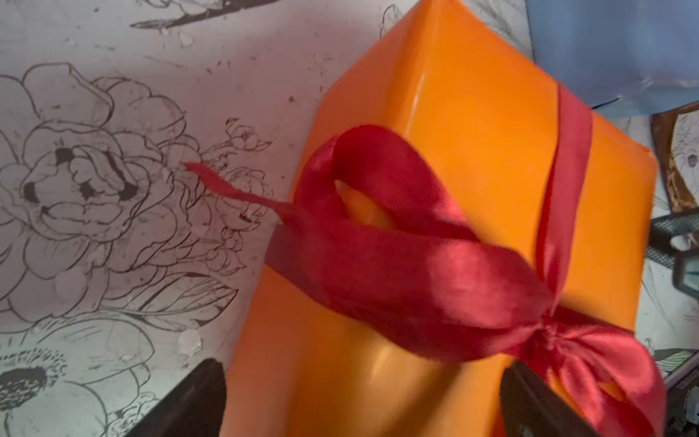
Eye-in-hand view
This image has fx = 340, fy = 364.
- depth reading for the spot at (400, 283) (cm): 9
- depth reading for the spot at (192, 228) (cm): 18
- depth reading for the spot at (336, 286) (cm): 9
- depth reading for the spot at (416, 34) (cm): 10
